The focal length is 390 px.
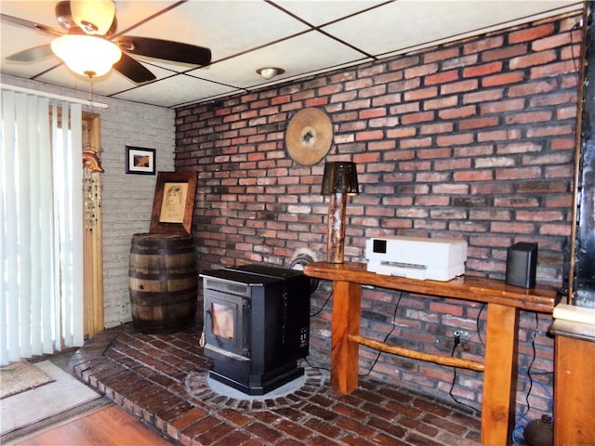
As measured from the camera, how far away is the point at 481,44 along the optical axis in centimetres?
220

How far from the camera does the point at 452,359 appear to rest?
2049 mm

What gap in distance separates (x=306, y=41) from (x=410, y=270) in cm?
144

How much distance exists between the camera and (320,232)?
2945 millimetres

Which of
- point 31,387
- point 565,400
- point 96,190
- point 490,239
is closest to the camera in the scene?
point 565,400

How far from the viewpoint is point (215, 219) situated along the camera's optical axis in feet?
12.1

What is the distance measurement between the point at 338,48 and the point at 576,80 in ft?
4.16

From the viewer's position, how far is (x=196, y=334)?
136 inches

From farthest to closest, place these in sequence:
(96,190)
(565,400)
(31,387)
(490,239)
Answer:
(96,190), (31,387), (490,239), (565,400)

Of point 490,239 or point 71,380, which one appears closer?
point 490,239

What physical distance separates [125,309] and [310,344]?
1.92 metres

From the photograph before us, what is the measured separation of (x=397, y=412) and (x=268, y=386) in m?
0.79

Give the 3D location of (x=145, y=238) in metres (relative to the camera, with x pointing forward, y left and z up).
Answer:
(3.30, 1.29, -0.13)

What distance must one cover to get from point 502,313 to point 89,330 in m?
3.33

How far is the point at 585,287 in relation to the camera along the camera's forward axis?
1749 millimetres

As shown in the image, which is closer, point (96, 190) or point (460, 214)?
point (460, 214)

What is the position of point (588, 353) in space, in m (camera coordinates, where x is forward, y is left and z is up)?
(1.64, -1.22, -0.55)

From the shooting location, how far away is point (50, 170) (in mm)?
3078

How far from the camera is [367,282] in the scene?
2203mm

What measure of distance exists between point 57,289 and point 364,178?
261 cm

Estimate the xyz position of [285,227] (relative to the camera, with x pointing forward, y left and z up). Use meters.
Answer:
(3.14, 0.09, -0.03)

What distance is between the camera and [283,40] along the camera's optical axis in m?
2.27

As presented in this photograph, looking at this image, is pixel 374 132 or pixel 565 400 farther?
pixel 374 132
